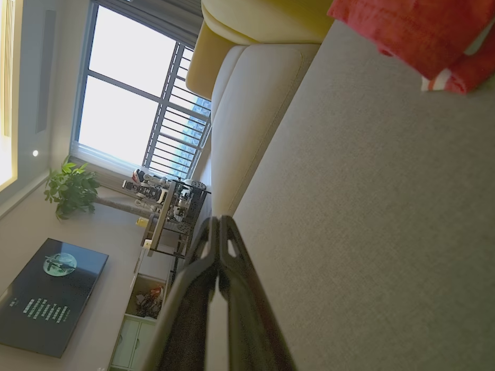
**Length of the dark television (longest side)? (Unit: feet) A rough figure will do. Just the number.**
4

**For the dark television and the garment, which is farther from the camera?**
dark television

**Based on this photo, what's the distance between the dark television and the garment? (Unit: feet) A rough figure will do. Just the number.**
11

